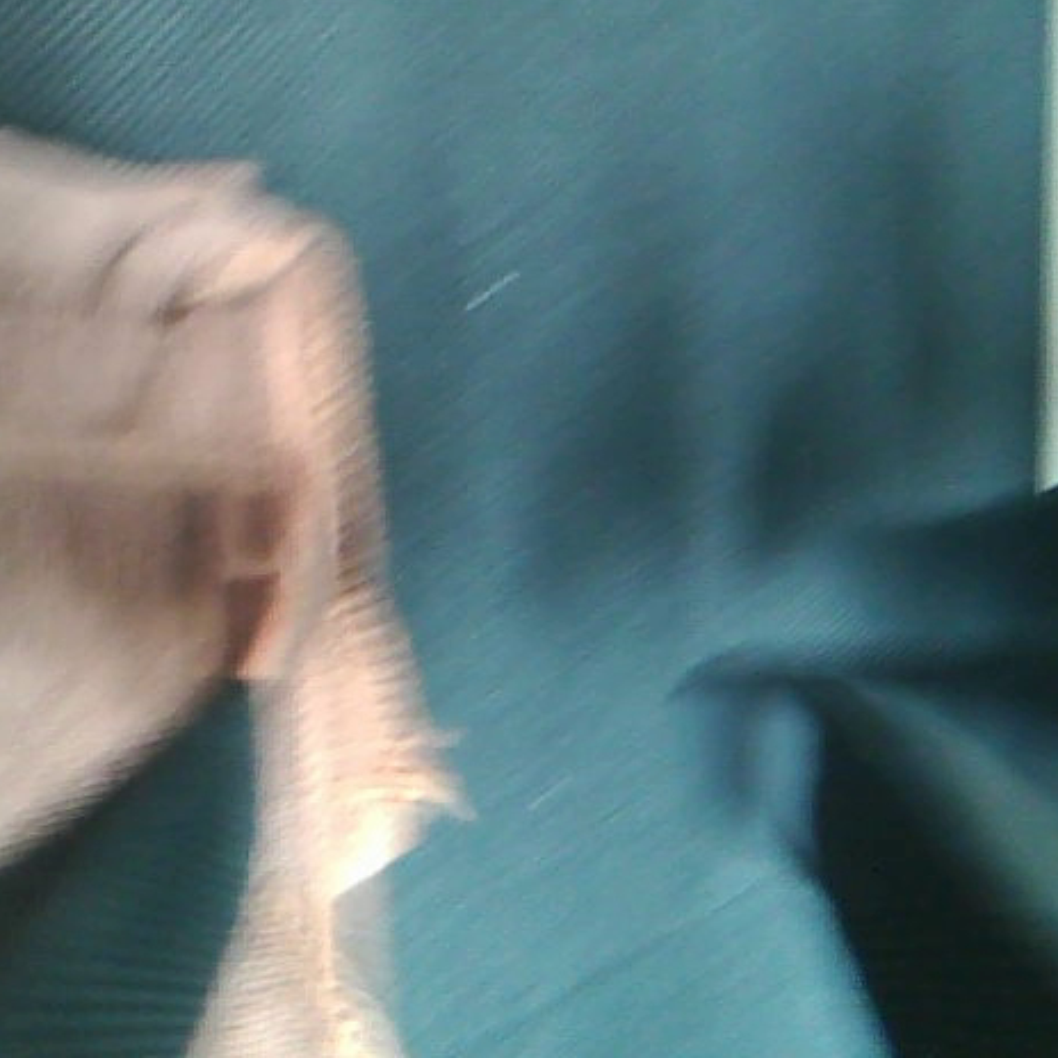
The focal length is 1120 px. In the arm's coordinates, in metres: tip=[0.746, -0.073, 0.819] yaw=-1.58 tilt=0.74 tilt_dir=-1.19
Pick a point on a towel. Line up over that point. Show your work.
Towel: at (14, 559)
Where the gripper would land: (202, 611)
Error right in the image ~ -0.027 m
Error up in the image ~ 0.012 m
Image right, in the arm's axes = (cos(yaw), sin(yaw)) = (cos(-1.58), sin(-1.58)) = (-0.009, -1.000)
Image up, in the arm's axes = (-sin(yaw), cos(yaw)) = (1.000, -0.009)
Move = error right * image right + error up * image up = -0.027 * (-0.009, -1.000) + 0.012 * (1.000, -0.009) = (0.012, 0.027) m
New position = tip + move = (0.746, -0.073) + (0.012, 0.027) = (0.758, -0.046) m
Distance to move = sqrt(0.012**2 + 0.027**2) = 0.030 m
Lined up before the move (within 0.02 m)? 0.030 >= 0.02, so no
